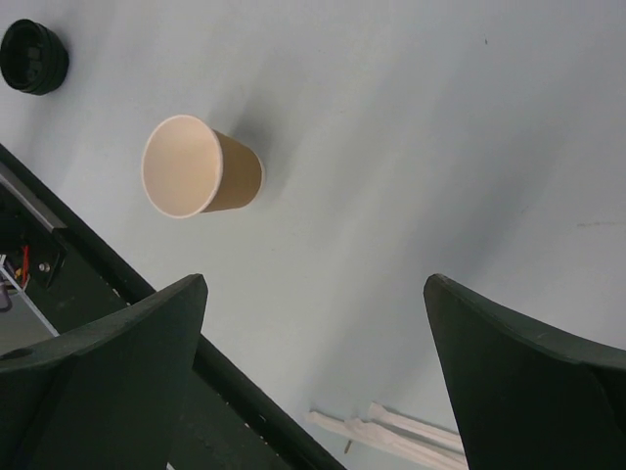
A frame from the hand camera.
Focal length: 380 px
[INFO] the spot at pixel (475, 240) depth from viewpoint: 31.4 centimetres
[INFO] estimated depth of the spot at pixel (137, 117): 46.5 centimetres
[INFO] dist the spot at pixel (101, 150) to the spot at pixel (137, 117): 7.5 centimetres
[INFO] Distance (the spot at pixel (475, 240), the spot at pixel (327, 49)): 22.3 centimetres
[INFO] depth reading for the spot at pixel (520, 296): 30.2 centimetres
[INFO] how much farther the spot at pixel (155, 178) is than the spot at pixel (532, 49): 4.6 centimetres
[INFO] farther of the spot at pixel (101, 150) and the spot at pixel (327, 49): the spot at pixel (101, 150)
